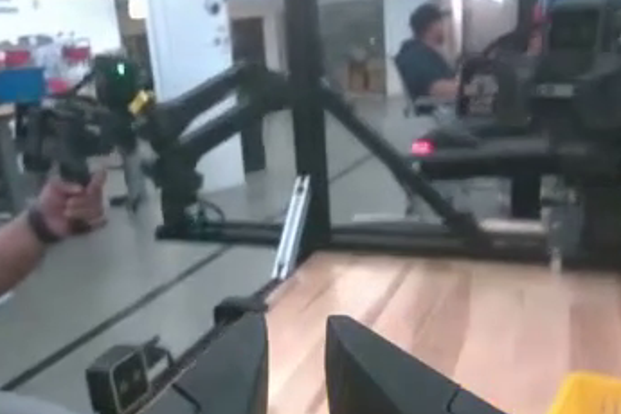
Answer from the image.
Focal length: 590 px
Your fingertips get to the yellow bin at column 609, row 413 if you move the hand two hundred eighteen millimetres right, one hundred seventy-three millimetres down and two hundred five millimetres forward.
